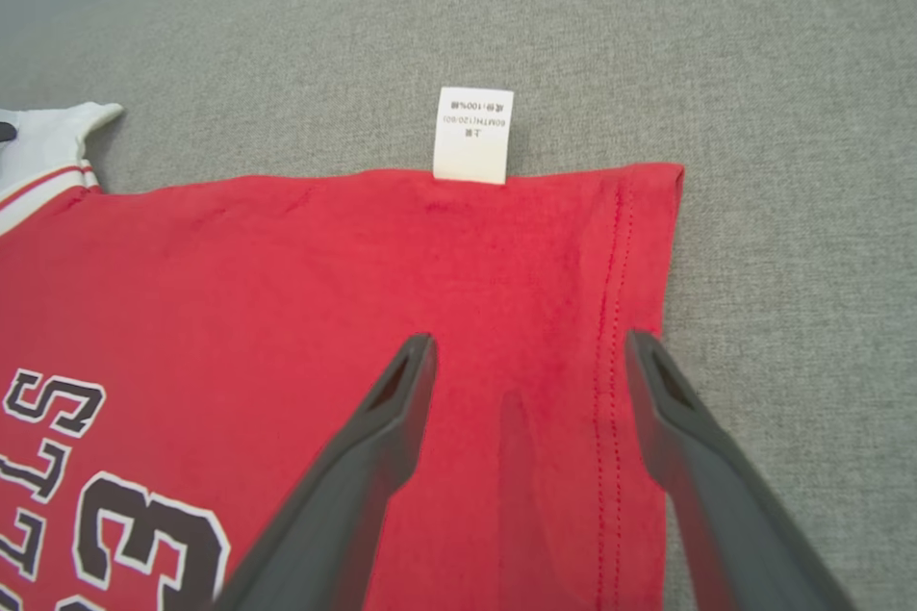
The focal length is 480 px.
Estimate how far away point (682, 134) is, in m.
0.166
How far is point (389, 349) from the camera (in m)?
0.165
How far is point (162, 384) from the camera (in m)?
0.187
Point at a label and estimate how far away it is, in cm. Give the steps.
Position in the image: (472, 135)
Endpoints: (467, 181), (476, 88)
Size in the image = sqrt((476 - 467)^2 + (181 - 88)^2) = 93 px
Physical size ≈ 3.2 cm
Depth = focal length * physical size / size in the image = 480 * 3.2 / 93 = 16.5 cm
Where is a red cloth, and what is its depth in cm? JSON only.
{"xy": [280, 271], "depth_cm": 18.6}
